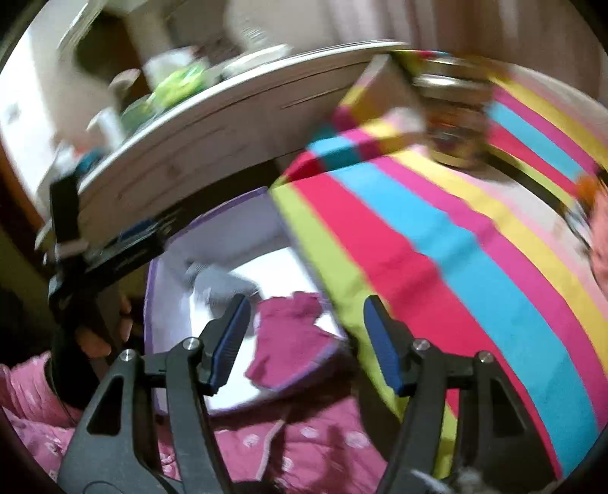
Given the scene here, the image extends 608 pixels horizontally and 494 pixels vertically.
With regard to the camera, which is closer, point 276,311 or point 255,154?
point 276,311

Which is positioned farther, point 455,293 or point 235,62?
point 235,62

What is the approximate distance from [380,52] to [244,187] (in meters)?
0.441

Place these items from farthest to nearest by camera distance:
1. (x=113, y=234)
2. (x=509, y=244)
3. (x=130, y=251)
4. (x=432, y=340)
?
(x=113, y=234) > (x=509, y=244) > (x=432, y=340) > (x=130, y=251)

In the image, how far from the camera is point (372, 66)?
1.112 ft

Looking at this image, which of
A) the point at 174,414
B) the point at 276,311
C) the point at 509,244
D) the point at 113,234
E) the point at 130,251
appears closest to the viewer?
the point at 174,414

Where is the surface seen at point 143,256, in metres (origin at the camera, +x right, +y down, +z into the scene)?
(-0.128, 0.014, 0.150)

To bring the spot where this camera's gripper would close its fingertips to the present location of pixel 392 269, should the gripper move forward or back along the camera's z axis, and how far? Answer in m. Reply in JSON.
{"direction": "forward", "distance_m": 0.099}

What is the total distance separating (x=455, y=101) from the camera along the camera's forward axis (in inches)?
9.26

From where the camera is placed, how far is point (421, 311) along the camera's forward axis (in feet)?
0.621

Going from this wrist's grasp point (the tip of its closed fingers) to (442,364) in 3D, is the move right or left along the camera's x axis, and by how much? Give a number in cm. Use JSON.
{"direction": "right", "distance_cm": 4.5}

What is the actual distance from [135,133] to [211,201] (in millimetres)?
289

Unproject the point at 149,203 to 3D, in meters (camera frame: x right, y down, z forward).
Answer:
(-0.371, -0.082, 0.456)

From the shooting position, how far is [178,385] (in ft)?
0.178

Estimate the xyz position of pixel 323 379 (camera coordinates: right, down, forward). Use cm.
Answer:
(1.7, 14.5, 21.0)

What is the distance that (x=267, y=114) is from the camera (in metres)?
0.420

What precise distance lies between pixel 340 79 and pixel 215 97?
10.13 inches

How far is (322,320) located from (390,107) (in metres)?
0.390

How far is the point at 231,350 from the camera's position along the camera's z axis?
87 millimetres

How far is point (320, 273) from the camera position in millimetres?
252

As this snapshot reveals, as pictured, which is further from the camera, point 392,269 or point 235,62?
point 235,62

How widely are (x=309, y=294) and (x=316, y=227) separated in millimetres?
111

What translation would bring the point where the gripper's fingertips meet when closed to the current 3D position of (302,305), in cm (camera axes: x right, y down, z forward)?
(-0.8, 6.3, 21.3)

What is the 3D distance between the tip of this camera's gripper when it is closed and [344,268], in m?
0.123

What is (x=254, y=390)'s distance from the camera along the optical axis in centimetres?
27.1

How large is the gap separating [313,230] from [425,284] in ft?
0.511

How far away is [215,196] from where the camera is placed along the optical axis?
0.515 meters
